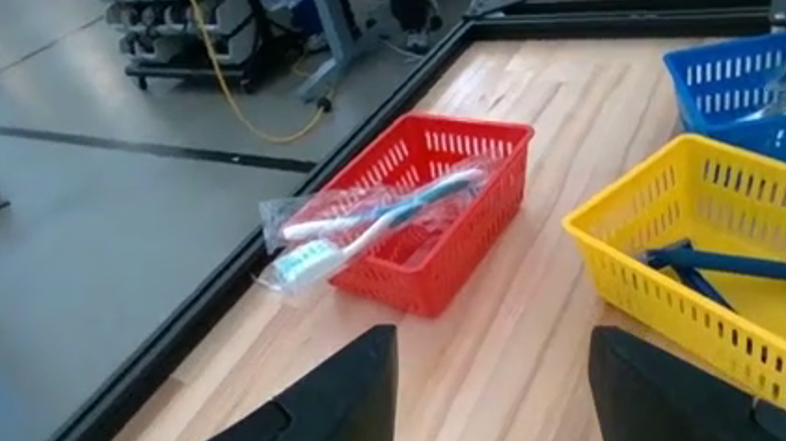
* **gripper advance needed to reach the yellow tray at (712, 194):** 259 mm
* **the yellow tray left or right of hand:** Right
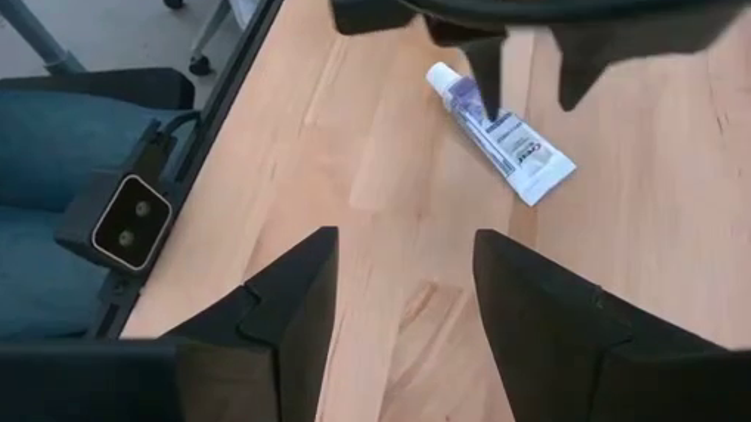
* **gripper advance needed to reach the small white toothpaste tube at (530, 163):** 152 mm
* **the small white toothpaste tube left or right of hand:** Right
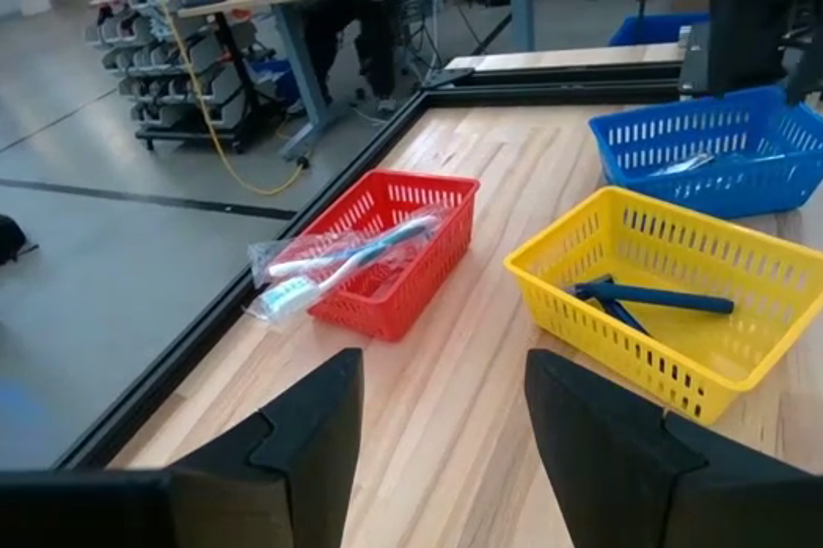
* **gripper advance needed to reach the yellow tray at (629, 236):** 260 mm
* **the yellow tray left or right of hand:** Right
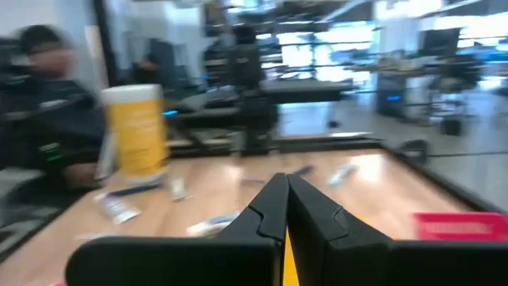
* **gripper advance needed to reach the red tray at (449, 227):** 188 mm
* **the red tray left or right of hand:** Right
